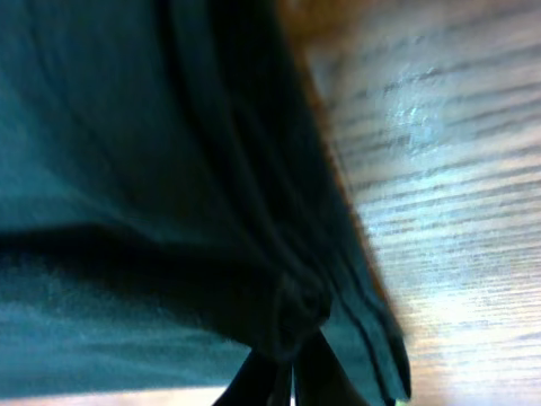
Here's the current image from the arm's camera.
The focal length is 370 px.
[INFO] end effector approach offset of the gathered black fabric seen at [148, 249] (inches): 0.3
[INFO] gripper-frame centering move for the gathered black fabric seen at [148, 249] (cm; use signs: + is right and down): [-3.6, -2.2]
